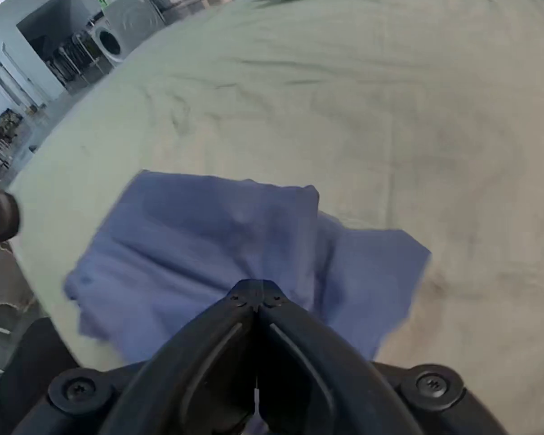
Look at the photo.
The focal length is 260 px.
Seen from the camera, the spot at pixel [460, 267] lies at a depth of 12 cm.
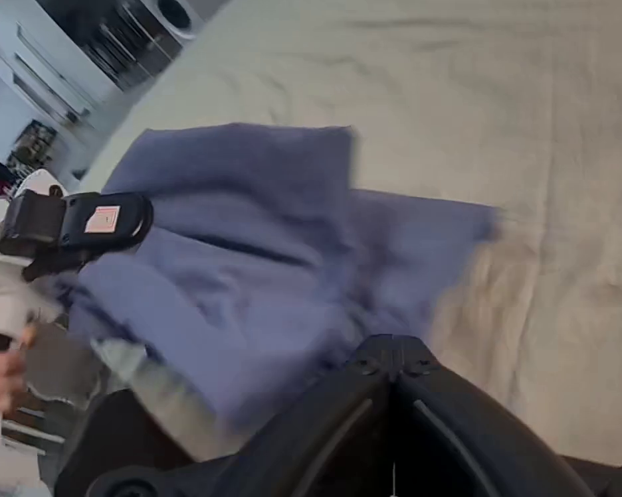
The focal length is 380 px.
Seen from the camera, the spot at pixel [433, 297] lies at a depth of 17 cm.
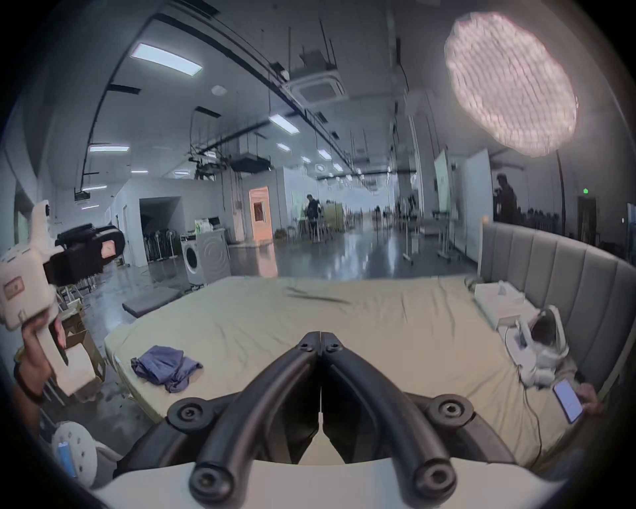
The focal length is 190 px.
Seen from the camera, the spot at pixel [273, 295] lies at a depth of 106 cm.
